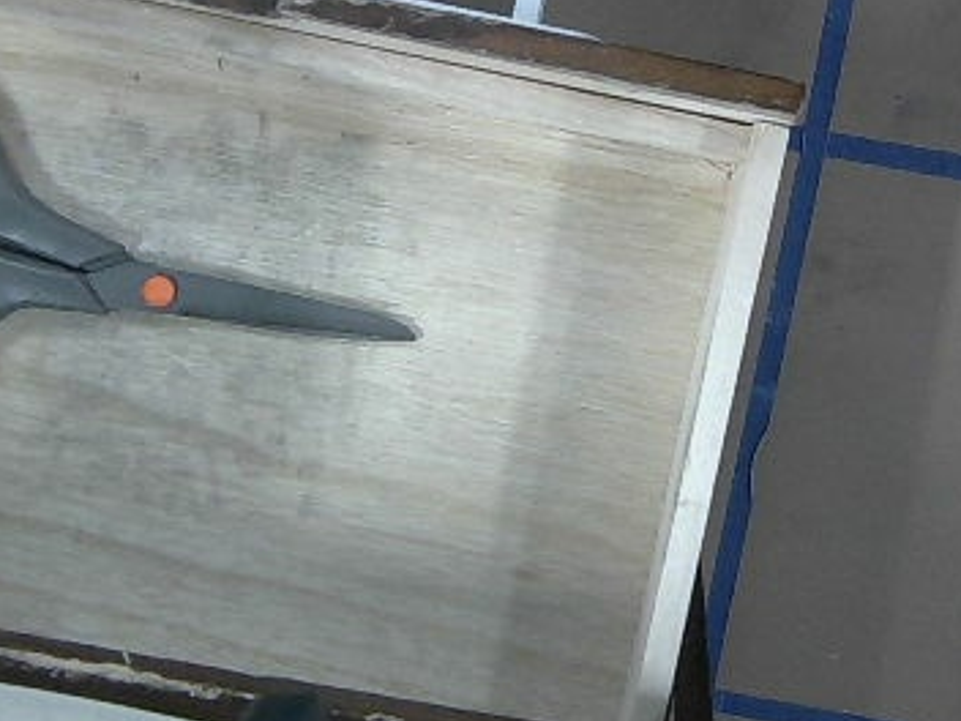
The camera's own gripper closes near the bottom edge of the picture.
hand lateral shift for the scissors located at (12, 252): 0.200 m to the left.
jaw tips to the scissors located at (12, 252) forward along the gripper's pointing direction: 0.237 m.
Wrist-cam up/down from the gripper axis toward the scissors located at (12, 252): Up.
